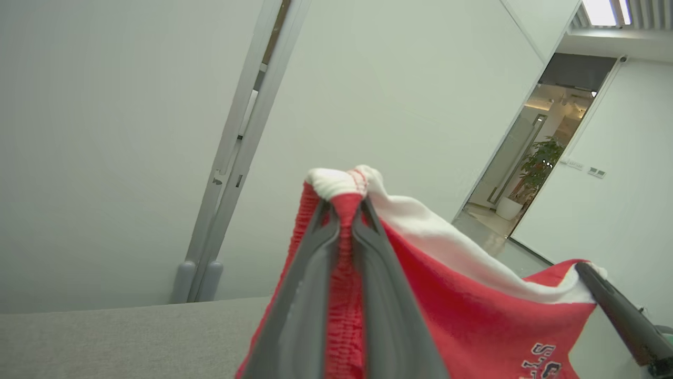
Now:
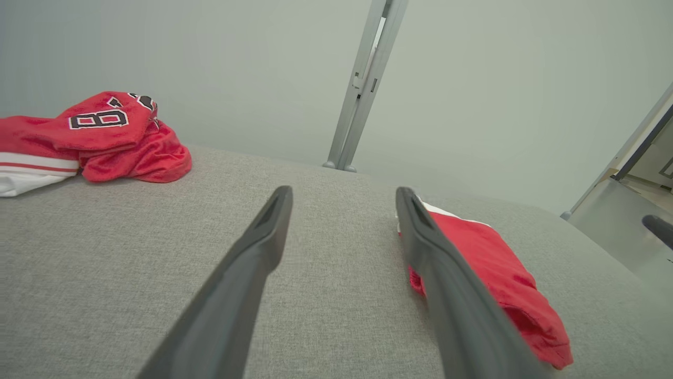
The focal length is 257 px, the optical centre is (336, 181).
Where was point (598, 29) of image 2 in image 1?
[432, 132]
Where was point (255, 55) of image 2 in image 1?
[73, 153]
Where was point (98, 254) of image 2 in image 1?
out of view
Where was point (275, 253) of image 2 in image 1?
on the gripper
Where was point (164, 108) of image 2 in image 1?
out of view
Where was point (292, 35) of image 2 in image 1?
[128, 132]
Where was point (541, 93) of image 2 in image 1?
[394, 181]
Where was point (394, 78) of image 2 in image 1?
[260, 175]
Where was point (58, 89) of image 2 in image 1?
out of view
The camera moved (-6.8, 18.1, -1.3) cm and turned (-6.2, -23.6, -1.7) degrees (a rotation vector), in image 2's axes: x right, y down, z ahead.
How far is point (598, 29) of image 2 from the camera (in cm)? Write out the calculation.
In image 1: (432, 132)
Lens distortion: too large to triangulate
Depth ≈ 65.4 cm
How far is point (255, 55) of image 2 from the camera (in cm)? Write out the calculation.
In image 1: (73, 153)
Lens distortion: too large to triangulate
Depth ≈ 60.4 cm
